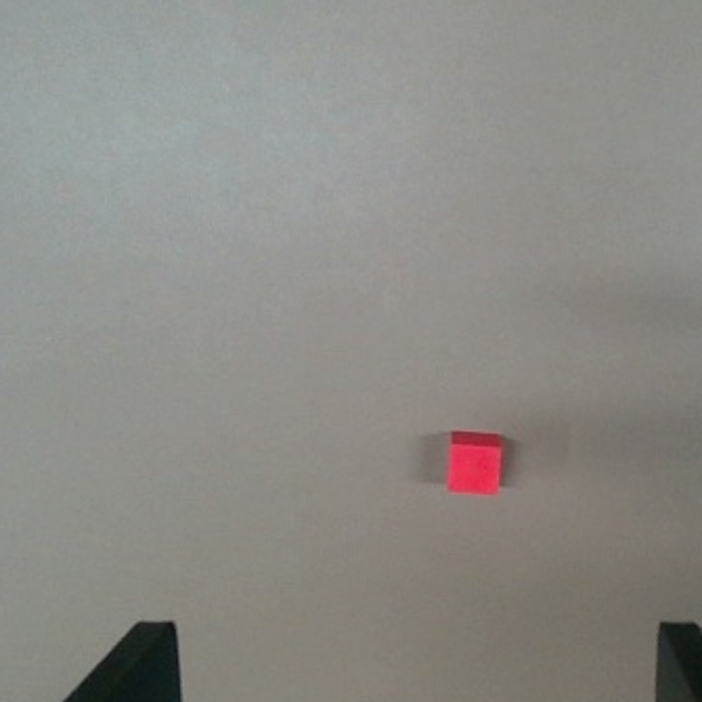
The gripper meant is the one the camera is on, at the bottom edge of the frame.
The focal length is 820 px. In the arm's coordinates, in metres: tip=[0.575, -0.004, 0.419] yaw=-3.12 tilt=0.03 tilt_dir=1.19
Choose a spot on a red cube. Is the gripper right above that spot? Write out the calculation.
Red cube: at (476, 453)
Going straight down, the gripper lands at: (465, 387)
Offset right in the image: about 0.008 m
Offset up in the image: about -0.042 m
Image right, in the arm's axes = (cos(yaw), sin(yaw)) = (cos(-3.12), sin(-3.12)) = (-1.000, -0.022)
Image up, in the arm's axes = (-sin(yaw), cos(yaw)) = (0.022, -1.000)
Move = offset right * image right + offset up * image up = 0.008 * (-1.000, -0.022) + (-0.042) * (0.022, -1.000) = (-0.009, 0.042) m
New position = tip + move = (0.575, -0.004) + (-0.009, 0.042) = (0.566, 0.038) m
Length of the move = sqrt((-0.009)^2 + 0.042^2) = 0.043 m
Lined up (within 0.02 m)? 0.043 >= 0.02, so no
